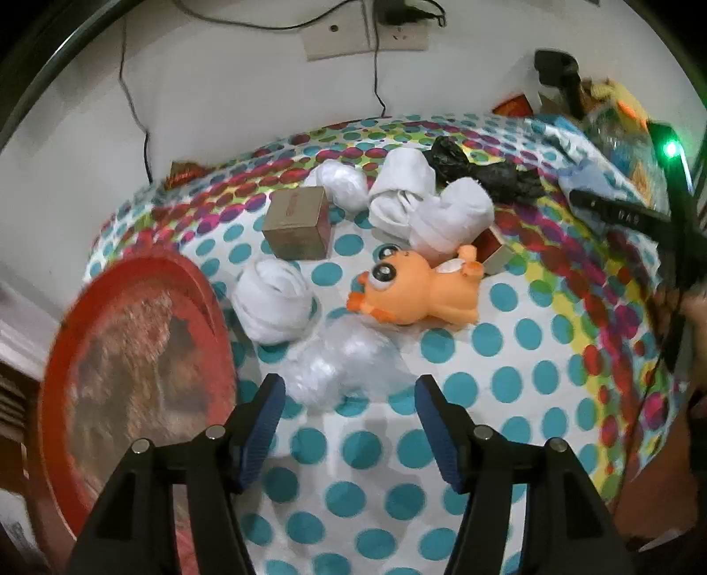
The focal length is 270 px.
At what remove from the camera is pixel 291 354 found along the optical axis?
183 mm

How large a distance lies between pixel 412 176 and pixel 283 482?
23.1cm

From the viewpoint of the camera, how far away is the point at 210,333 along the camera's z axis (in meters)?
0.198

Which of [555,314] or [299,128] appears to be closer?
[555,314]

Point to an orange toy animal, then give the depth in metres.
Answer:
(419, 291), 0.148 metres

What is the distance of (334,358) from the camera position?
0.458 ft

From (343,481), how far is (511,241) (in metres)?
0.228

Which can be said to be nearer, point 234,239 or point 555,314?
point 555,314

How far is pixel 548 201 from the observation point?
0.223 m

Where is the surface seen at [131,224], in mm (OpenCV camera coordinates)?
(-303, -113, 275)

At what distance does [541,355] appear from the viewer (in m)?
0.154

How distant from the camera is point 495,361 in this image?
16.0cm

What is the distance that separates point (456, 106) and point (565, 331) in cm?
38.1

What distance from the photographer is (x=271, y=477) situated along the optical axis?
142 millimetres

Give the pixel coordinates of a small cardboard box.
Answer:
(298, 224)

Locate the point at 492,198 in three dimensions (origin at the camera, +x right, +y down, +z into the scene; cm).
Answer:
(14.3, -10.6, 22.9)

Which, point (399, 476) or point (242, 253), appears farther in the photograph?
point (242, 253)

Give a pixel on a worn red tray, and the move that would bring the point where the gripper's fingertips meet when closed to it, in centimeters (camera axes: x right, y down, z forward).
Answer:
(132, 375), offset (-20.2, 3.1, 5.8)

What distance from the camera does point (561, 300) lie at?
0.170 metres

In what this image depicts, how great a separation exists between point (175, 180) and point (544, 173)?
51.7cm
